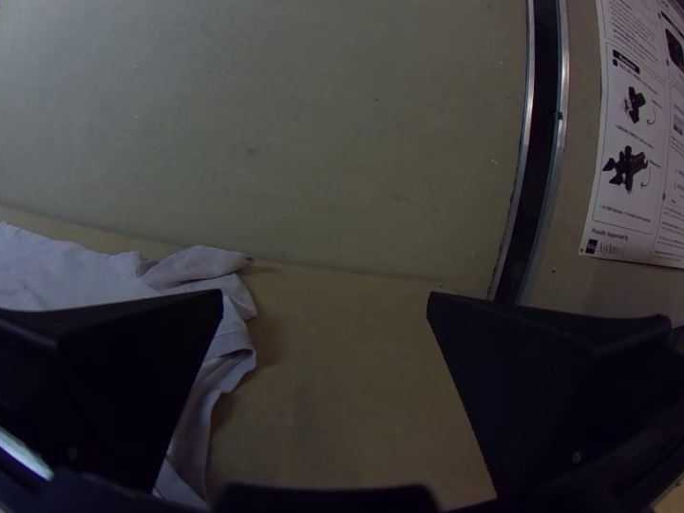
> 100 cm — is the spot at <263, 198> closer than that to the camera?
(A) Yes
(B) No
(A) Yes
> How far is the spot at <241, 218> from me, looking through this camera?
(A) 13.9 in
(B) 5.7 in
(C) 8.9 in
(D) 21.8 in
(D) 21.8 in
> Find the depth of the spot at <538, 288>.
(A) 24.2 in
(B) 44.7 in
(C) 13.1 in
(A) 24.2 in
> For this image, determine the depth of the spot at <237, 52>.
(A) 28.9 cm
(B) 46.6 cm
(B) 46.6 cm
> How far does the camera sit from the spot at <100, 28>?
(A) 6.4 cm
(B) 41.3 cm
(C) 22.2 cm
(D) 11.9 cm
(B) 41.3 cm
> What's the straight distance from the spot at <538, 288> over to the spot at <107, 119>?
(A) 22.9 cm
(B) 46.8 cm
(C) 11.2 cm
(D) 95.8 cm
(D) 95.8 cm
